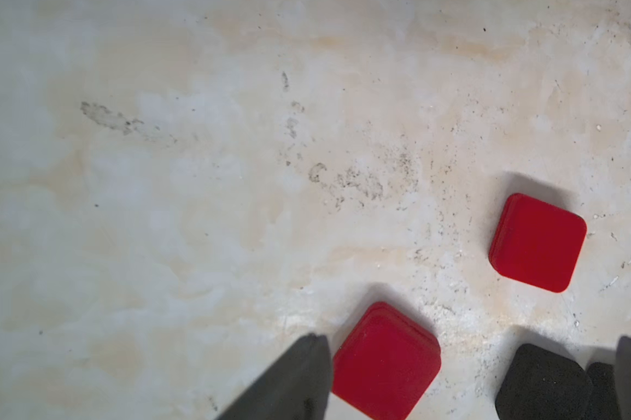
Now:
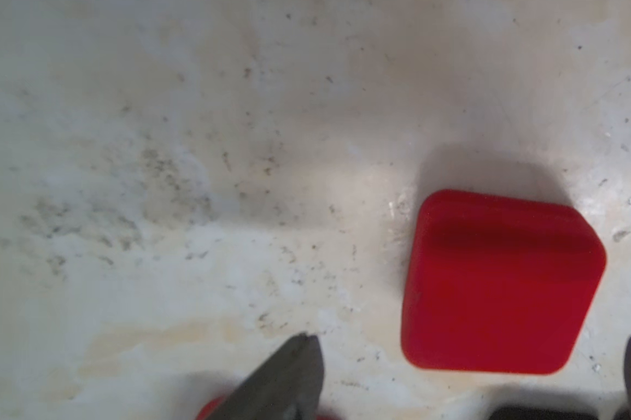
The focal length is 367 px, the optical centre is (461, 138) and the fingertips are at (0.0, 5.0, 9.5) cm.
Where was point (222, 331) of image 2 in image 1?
[395, 257]
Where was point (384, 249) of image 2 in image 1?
[483, 222]
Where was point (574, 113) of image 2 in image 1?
[571, 169]
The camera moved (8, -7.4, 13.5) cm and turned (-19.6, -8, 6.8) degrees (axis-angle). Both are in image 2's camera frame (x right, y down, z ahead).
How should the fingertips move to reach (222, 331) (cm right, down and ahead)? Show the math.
Match in image 1: (395, 257)
Lens distortion: small
Without the rotation = (395, 257) rotated by (19.6, 8, -6.8) degrees = (456, 130)
Shift in x = 456 - 222 = 234 px
Pixels from centre = 456 - 461 = -5 px
Depth = (focal length × move right - pixels from centre × move ahead) / shift = (367 × 8 - (-5) × 13.5) / 234 = (2936 - (-67.5)) / 234 = 3003.5 / 234 = 12.8 cm
Right of the camera ≈ -8.3 cm
Down from the camera ≈ 6.4 cm
From the fingertips = (right, down, depth) - fingertips = (-8.3, 6.4, 12.8) - (0.0, 5.0, 9.5) = (-8.3, 1.4, 3.3) cm
Between the fingers? no
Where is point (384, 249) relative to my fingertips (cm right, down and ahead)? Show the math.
Match in image 1: (483, 222)
Lens distortion: small
Without the rotation = (483, 222) rotated by (19.6, 8, -6.8) degrees = (537, 89)
Shift in y = 89 - 249 = -160 px
Pixels from centre = 89 - 138 = -49 px
Depth = (focal length × move down - pixels from centre × move ahead) / shift = (367 × (-7.4) - (-49) × 13.5) / (-160) = (-2715.8 - (-661.5)) / (-160) = -2054.3 / (-160) = 12.8 cm
Right of the camera ≈ -2.7 cm
Down from the camera ≈ 3.7 cm
From the fingertips = (right, down, depth) - fingertips = (-2.7, 3.7, 12.8) - (0.0, 5.0, 9.5) = (-2.7, -1.3, 3.3) cm
Between the fingers? no
